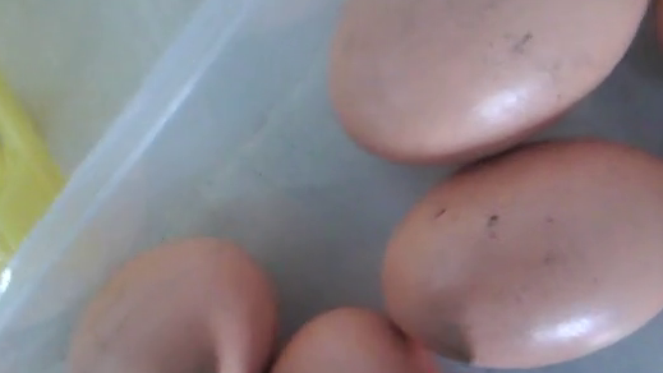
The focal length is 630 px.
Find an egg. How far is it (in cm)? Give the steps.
Position in the image: (543, 253)
Edges: (503, 155), (580, 355)
Apparent size = √((580 − 503)² + (355 − 155)²) = 214 px
Physical size ≈ 3.7 cm
Depth = focal length × physical size ÷ apparent size = 630 × 3.7 ÷ 214 = 10.9 cm
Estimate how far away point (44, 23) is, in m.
0.155
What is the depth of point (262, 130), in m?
0.152
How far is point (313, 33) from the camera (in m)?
0.143
